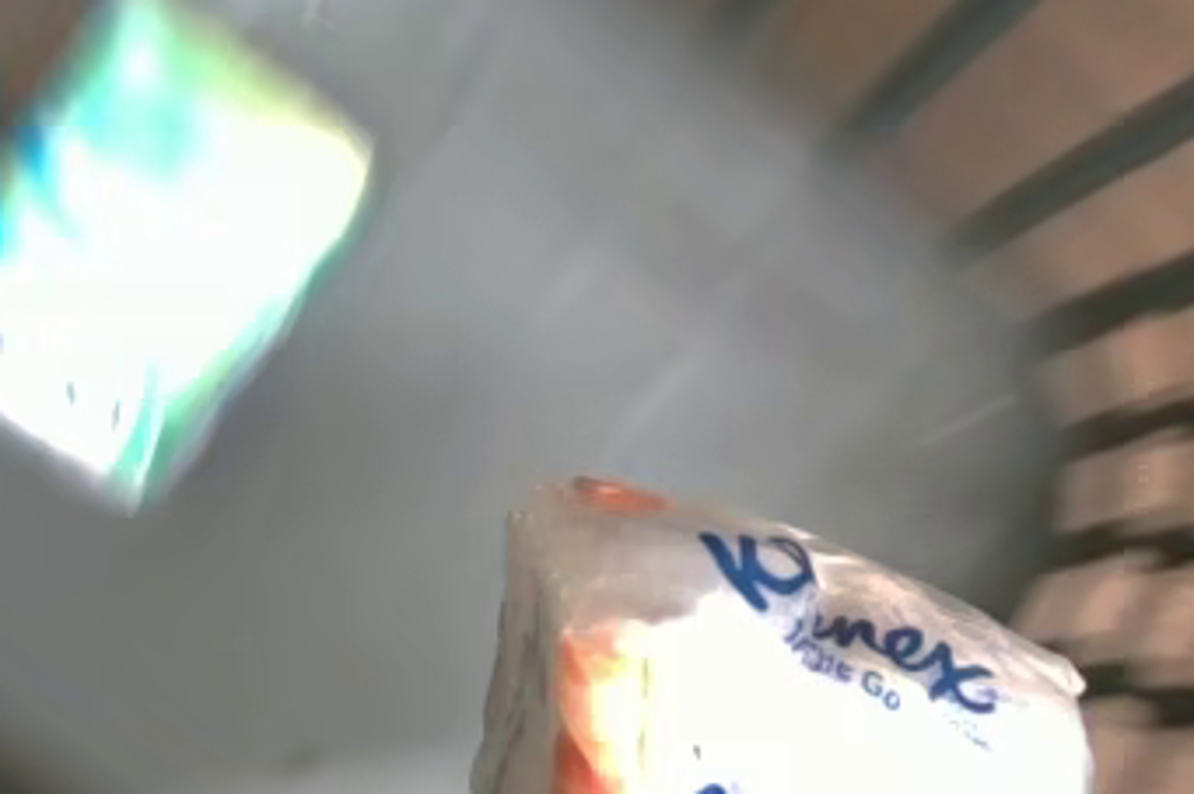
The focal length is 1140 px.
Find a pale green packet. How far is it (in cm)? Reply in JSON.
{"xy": [96, 299], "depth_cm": 21.8}
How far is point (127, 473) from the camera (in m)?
0.222
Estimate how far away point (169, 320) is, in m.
0.221
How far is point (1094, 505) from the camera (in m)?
0.255
